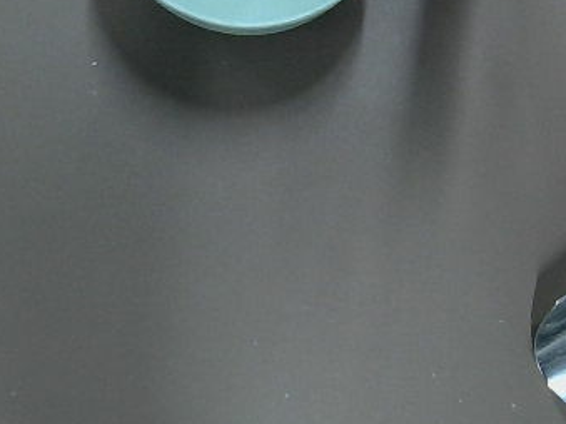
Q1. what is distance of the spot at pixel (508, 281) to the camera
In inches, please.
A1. 15.3 in

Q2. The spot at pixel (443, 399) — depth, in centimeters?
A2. 38.1 cm

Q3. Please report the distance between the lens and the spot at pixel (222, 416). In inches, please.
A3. 14.7 in

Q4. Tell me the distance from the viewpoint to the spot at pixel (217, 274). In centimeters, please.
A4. 38.1 cm

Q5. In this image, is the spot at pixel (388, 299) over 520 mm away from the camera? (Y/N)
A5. N

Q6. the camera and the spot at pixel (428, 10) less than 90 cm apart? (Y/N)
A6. Y

